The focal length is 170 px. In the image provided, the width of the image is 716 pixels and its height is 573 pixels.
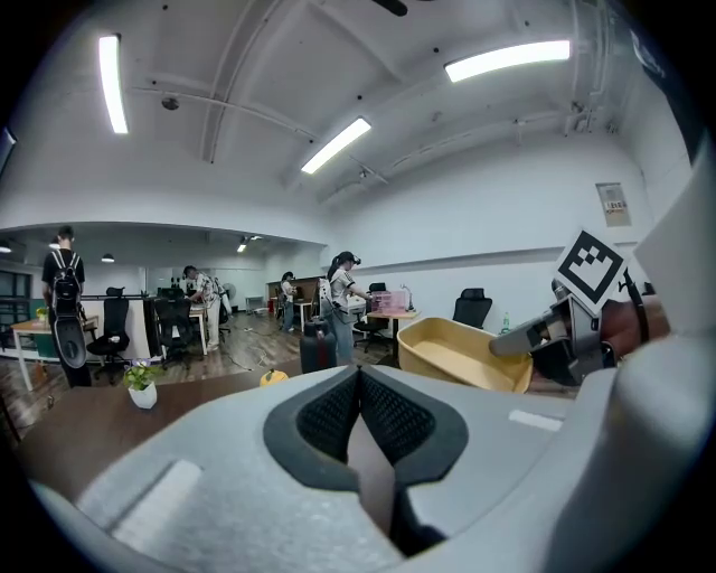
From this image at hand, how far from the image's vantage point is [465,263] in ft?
7.047

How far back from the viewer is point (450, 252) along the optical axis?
2.222 metres

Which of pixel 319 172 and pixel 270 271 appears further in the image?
pixel 270 271

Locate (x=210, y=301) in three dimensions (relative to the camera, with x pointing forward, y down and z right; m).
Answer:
(2.495, 0.283, -2.650)

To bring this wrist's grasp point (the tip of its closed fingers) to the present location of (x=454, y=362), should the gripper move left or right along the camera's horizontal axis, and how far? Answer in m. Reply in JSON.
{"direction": "right", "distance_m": 0.135}

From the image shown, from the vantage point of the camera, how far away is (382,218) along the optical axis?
298.3 cm

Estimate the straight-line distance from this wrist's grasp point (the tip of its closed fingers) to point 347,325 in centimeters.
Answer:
176.2

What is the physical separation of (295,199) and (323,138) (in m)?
1.500

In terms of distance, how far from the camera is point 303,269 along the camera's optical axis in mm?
5008

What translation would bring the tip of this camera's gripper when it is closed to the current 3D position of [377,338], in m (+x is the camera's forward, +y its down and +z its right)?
(2.970, 0.935, 0.371)

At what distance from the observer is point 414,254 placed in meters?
2.609

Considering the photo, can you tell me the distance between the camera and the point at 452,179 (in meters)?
2.063

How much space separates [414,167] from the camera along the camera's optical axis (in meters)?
2.443

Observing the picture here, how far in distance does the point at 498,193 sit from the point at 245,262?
263.96 inches

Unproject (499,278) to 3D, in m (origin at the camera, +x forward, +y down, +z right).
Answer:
(1.843, -0.104, 1.872)

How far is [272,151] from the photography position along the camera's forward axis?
2199mm

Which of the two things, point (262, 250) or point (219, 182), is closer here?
point (219, 182)

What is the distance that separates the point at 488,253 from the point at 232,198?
160.97 inches

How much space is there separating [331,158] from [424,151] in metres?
1.506

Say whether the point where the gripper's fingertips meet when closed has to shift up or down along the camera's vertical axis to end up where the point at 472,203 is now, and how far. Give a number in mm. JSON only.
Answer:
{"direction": "up", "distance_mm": 1198}

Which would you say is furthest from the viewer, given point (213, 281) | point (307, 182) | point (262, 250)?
point (262, 250)

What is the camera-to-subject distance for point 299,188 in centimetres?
325.7

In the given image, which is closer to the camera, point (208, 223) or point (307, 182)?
point (208, 223)

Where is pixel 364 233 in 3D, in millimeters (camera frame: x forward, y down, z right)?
(3295, -1057, 136)

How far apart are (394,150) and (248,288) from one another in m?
5.737

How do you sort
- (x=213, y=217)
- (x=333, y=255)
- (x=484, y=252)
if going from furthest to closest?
(x=333, y=255), (x=213, y=217), (x=484, y=252)

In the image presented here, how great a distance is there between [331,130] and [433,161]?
5.356ft
